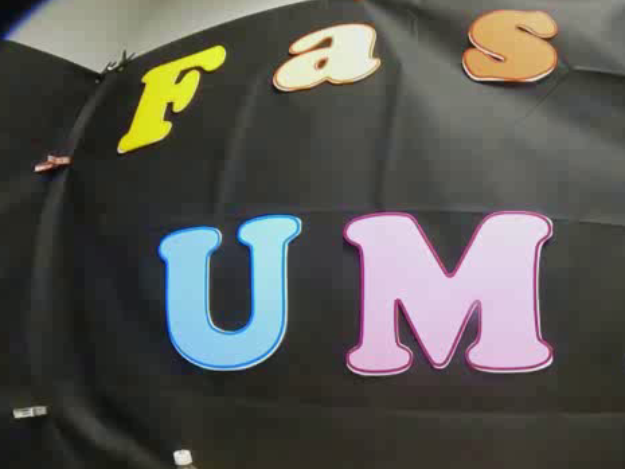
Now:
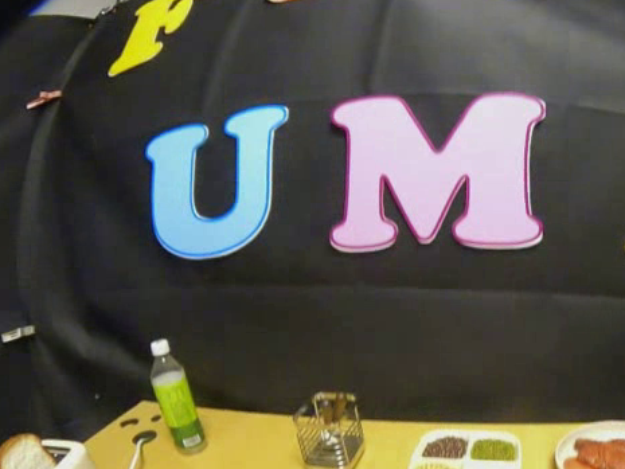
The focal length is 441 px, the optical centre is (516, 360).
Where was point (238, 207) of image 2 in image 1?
[255, 322]
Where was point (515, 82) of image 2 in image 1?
[521, 196]
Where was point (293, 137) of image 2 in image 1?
[307, 251]
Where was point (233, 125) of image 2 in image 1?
[246, 233]
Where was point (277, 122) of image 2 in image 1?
[291, 235]
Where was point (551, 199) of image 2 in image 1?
[560, 319]
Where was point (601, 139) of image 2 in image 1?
[605, 253]
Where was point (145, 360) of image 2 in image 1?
[165, 462]
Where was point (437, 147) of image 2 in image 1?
[449, 270]
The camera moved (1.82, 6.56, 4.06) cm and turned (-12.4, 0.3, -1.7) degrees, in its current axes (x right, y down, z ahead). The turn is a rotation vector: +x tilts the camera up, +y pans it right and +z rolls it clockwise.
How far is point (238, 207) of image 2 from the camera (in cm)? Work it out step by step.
Match in image 1: (255, 322)
Lens distortion: too large to triangulate
Depth: about 64.2 cm
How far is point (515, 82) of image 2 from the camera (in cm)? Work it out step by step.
Match in image 1: (521, 196)
Lens distortion: too large to triangulate
Depth: about 60.9 cm
